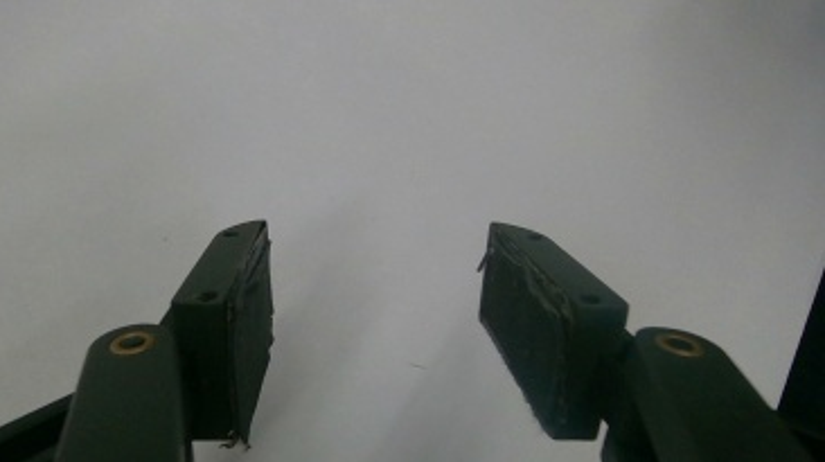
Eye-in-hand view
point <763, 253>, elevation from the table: 0.0 centimetres
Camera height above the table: 14.1 centimetres
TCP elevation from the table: 4.5 centimetres
